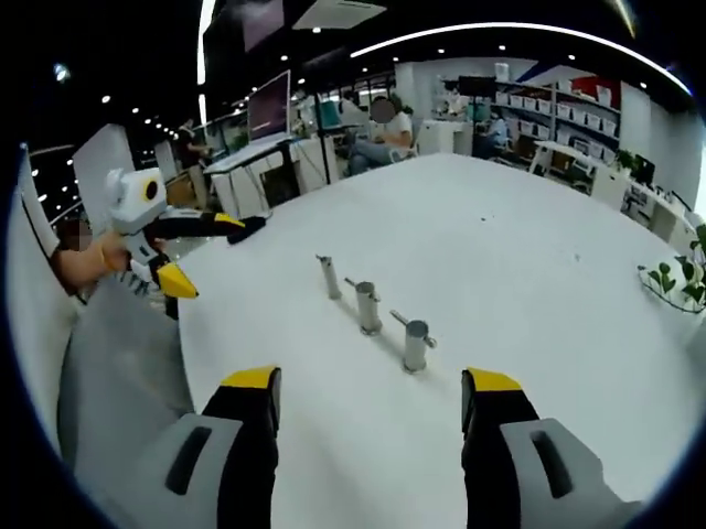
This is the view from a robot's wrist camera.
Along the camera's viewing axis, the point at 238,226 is 27.6 cm out.
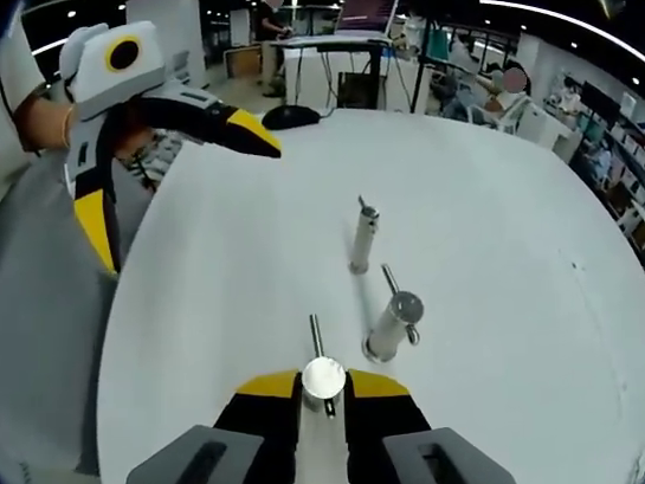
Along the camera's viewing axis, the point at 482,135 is 51.3 cm out.
